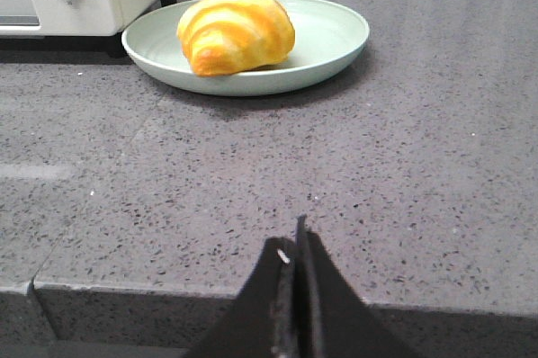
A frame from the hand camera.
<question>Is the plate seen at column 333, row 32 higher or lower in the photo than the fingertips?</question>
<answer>higher</answer>
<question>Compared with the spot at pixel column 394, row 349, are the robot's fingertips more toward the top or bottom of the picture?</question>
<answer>top</answer>
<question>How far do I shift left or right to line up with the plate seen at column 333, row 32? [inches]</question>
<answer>1.5 to the right</answer>
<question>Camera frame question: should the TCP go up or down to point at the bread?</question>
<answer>up</answer>
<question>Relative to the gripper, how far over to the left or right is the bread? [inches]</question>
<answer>1.4 to the left</answer>
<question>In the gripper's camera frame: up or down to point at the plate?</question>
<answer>up</answer>
